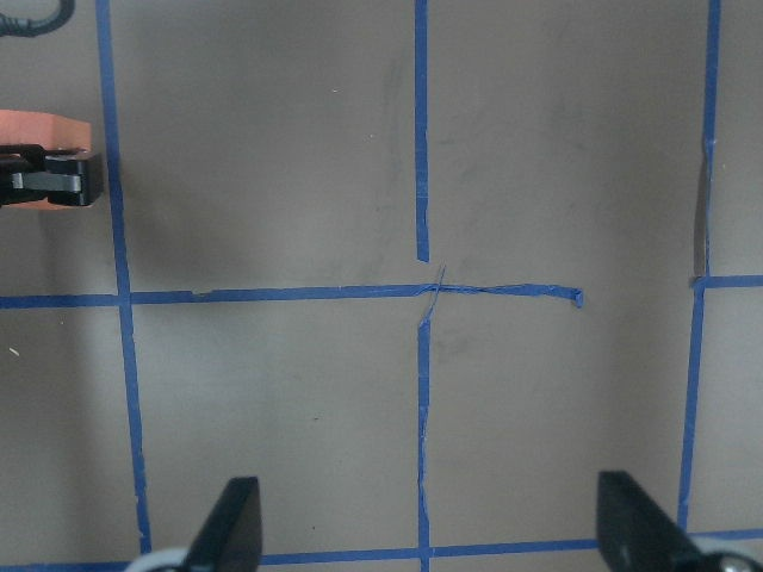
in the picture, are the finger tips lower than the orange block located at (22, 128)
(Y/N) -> Y.
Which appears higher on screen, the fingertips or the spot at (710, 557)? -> The fingertips are higher in the camera image.
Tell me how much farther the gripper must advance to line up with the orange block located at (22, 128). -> Close to 22.1 cm.
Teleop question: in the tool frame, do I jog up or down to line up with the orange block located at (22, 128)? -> Shift up.
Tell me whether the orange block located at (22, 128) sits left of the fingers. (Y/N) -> Y
